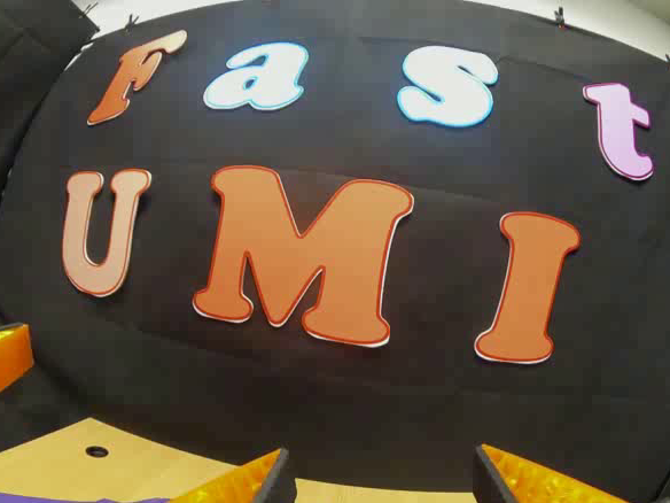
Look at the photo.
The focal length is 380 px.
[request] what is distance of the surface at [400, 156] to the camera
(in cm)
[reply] Approximately 61.3 cm.
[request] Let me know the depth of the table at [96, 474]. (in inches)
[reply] Approximately 19.0 in.
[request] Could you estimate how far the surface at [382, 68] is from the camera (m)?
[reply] Approximately 0.640 m.
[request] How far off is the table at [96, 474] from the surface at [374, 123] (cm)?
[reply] Approximately 92.3 cm.
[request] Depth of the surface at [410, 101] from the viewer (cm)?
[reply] Approximately 62.5 cm.
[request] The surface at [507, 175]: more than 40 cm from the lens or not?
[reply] Yes.
